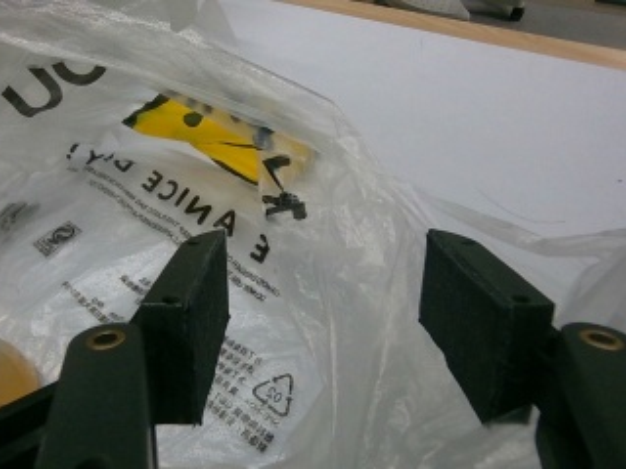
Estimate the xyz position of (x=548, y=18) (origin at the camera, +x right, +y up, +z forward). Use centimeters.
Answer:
(101.2, 93.1, 187.4)

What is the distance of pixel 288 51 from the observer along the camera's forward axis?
36.0cm

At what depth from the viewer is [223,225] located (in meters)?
0.22

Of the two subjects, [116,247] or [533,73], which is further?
[533,73]

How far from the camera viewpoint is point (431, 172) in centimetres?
26.1

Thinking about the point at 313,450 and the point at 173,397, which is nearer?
the point at 173,397

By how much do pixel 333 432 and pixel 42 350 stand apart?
0.412 ft

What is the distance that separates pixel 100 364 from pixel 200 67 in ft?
0.49

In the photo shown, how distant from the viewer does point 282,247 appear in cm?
21.2

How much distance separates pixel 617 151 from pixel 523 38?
0.661 ft

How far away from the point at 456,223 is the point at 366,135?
89 millimetres

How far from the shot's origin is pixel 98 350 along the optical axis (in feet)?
0.21

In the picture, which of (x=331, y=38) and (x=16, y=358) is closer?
(x=16, y=358)

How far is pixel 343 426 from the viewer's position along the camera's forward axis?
15.8cm

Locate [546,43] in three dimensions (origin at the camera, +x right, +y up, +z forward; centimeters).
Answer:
(22.5, 18.4, 41.9)

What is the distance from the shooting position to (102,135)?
256 mm

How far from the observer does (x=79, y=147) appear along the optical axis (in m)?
0.26

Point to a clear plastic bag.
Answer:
(120, 225)
